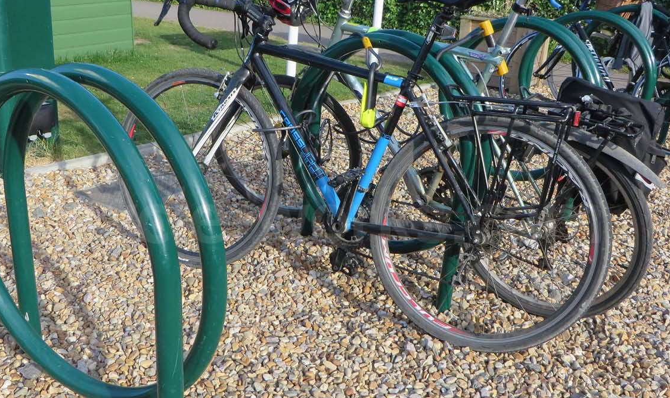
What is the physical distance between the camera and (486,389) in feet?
8.44

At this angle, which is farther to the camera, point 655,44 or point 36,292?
point 655,44

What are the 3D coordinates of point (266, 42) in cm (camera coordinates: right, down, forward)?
(-34, -77, 334)

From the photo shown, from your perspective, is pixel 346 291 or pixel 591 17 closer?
pixel 346 291

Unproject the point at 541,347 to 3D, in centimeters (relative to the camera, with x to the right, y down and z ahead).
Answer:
(88, 63, 285)

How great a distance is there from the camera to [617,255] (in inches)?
149

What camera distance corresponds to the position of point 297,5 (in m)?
3.14

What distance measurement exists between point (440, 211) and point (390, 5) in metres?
9.46

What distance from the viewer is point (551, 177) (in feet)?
8.61

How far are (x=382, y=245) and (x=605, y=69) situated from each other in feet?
10.9

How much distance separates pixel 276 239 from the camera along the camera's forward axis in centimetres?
371

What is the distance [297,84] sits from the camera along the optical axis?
11.1 feet

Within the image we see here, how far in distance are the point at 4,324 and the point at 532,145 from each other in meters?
2.20

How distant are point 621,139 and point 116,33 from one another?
648 centimetres

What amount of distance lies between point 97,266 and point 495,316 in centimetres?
196

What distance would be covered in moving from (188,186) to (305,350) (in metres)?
1.22

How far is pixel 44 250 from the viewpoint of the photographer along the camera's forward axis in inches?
136

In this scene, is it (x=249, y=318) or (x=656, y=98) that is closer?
(x=249, y=318)

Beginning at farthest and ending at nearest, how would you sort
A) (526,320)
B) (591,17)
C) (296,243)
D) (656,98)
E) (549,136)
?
1. (656,98)
2. (591,17)
3. (296,243)
4. (526,320)
5. (549,136)

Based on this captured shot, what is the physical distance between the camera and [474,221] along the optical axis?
270 centimetres

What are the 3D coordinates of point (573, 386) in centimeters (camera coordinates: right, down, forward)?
(93, 73, 261)

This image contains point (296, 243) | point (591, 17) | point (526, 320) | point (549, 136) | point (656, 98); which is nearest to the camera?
point (549, 136)

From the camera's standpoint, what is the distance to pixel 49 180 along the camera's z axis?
432 centimetres
